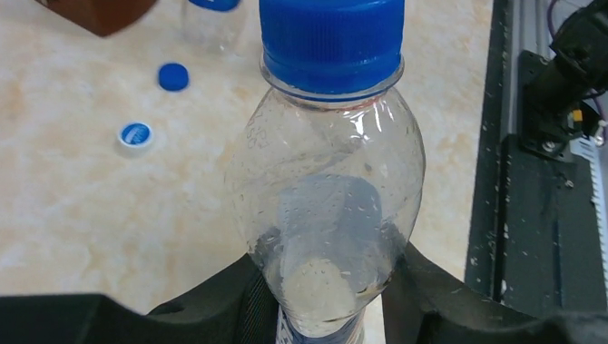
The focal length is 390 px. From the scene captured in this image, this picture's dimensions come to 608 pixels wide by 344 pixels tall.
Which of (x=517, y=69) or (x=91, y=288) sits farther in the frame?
(x=517, y=69)

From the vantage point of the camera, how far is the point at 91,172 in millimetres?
350

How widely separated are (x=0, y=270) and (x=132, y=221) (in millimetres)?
93

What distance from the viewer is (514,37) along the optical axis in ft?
1.932

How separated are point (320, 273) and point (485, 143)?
1.428 feet

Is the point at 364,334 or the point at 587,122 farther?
the point at 587,122

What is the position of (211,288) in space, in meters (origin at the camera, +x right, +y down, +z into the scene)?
(-0.020, 0.026, 0.088)

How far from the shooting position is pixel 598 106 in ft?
1.780

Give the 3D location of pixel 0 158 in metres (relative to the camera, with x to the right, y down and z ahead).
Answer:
(-0.252, -0.011, 0.343)

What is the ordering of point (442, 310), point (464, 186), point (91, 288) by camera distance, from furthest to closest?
1. point (464, 186)
2. point (91, 288)
3. point (442, 310)

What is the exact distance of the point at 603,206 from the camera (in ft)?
1.439

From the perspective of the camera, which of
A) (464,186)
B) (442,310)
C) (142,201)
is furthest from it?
(464,186)

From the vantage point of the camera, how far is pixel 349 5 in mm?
70

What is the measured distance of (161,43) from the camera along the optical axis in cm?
44.7

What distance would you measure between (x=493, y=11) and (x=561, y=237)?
409 millimetres

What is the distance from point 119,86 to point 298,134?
0.375 metres

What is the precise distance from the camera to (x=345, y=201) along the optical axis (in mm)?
90

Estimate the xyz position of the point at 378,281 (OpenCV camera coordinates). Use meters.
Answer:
(0.021, 0.031, 0.109)

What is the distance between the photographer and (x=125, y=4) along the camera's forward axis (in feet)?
1.418

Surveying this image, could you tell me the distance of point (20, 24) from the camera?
0.422 m

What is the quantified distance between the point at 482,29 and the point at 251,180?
24.33 inches

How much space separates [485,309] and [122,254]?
30.7 centimetres

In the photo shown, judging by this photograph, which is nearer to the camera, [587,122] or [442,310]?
[442,310]
